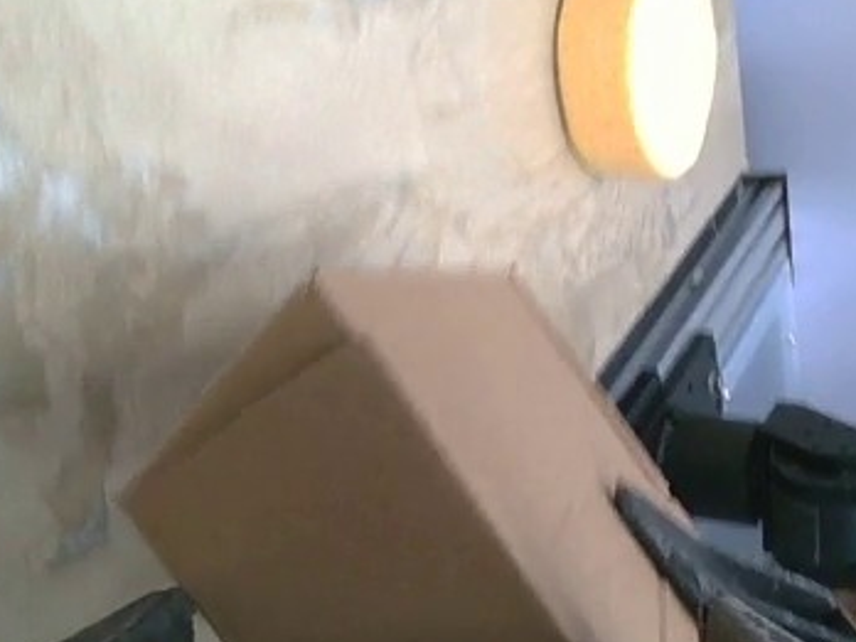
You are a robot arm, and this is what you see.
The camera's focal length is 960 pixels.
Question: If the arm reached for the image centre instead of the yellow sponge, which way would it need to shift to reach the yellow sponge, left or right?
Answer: right

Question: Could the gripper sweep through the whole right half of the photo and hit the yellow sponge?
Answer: yes

